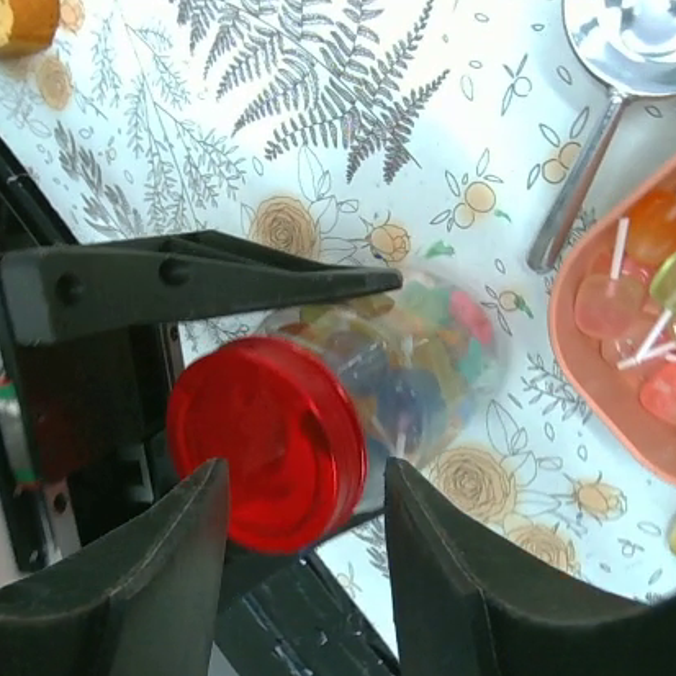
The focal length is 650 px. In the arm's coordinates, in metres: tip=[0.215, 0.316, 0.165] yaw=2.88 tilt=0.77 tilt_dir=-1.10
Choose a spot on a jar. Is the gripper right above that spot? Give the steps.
Jar: at (346, 387)
Spot straight below the gripper: (423, 393)
Offset right in the image ≈ -0.012 m
Offset up in the image ≈ 0.008 m
Image right, in the arm's axes = (cos(yaw), sin(yaw)) = (cos(2.88), sin(2.88)) = (-0.966, 0.259)
Image up, in the arm's axes = (-sin(yaw), cos(yaw)) = (-0.259, -0.966)
Move = offset right × image right + offset up × image up = -0.012 × (-0.966, 0.259) + 0.008 × (-0.259, -0.966) = (0.010, -0.011) m
Target = tip + move = (0.215, 0.316) + (0.010, -0.011) = (0.225, 0.305) m
Distance to move = √(0.010² + (-0.011)²) = 0.015 m
Lined up (within 0.02 m)? 0.015 < 0.02, so yes
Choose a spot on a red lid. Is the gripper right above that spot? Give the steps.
Red lid: at (257, 403)
Spot straight below the gripper: (423, 393)
Offset right in the image ≈ -0.031 m
Offset up in the image ≈ 0.004 m
Image right, in the arm's axes = (cos(yaw), sin(yaw)) = (cos(2.88), sin(2.88)) = (-0.966, 0.259)
Image up, in the arm's axes = (-sin(yaw), cos(yaw)) = (-0.259, -0.966)
Move = offset right × image right + offset up × image up = -0.031 × (-0.966, 0.259) + 0.004 × (-0.259, -0.966) = (0.029, -0.012) m
Target = tip + move = (0.215, 0.316) + (0.029, -0.012) = (0.244, 0.304) m
Distance to move = √(0.029² + (-0.012)²) = 0.031 m
Lined up (within 0.02 m)? 0.031 ≥ 0.02, so no
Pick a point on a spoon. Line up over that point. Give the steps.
Spoon: at (650, 43)
Spot straight below the gripper: (423, 393)
Offset right in the image ≈ 0.043 m
Offset up in the image ≈ 0.104 m
Image right, in the arm's axes = (cos(yaw), sin(yaw)) = (cos(2.88), sin(2.88)) = (-0.966, 0.259)
Image up, in the arm's axes = (-sin(yaw), cos(yaw)) = (-0.259, -0.966)
Move = offset right × image right + offset up × image up = 0.043 × (-0.966, 0.259) + 0.104 × (-0.259, -0.966) = (-0.068, -0.089) m
Target = tip + move = (0.215, 0.316) + (-0.068, -0.089) = (0.147, 0.227) m
Distance to move = √((-0.068)² + (-0.089)²) = 0.112 m
Already lined up (within 0.02 m)? 0.112 ≥ 0.02, so no
